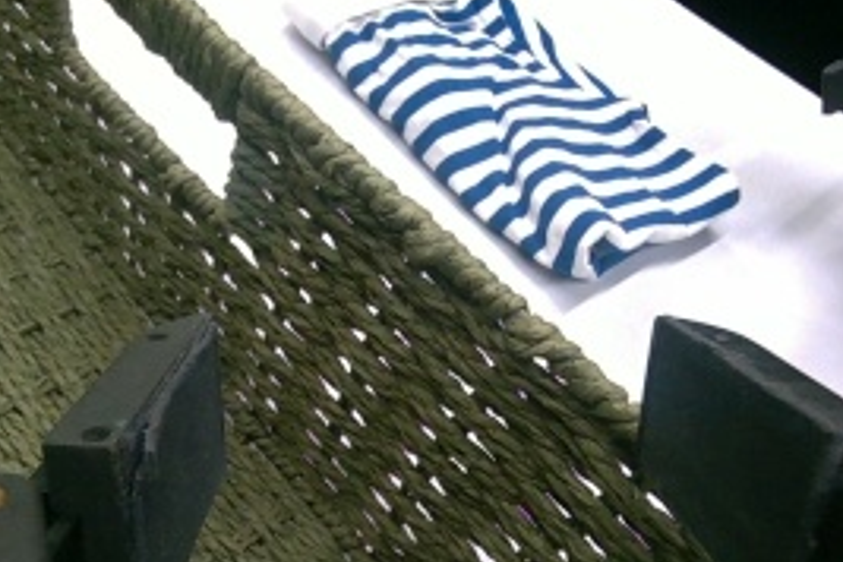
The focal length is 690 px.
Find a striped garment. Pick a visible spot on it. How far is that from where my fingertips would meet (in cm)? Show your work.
Where the fingertips would meet: at (425, 393), depth ≈ 11.2 cm
Striped garment: at (550, 156), depth ≈ 32.3 cm
Ahead = object depth − fingertip depth = 32.3 − 11.2 = 21.1 cm
Right of the fingertips ≈ 8.0 cm
Down from the fingertips ≈ -9.9 cm
Total distance = √(ahead² + right² + down²) = √(21.1² + 8.0² + (-9.9)²) = 24.6 cm
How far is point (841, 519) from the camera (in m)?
0.069
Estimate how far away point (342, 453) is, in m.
0.190
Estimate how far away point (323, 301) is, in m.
0.163
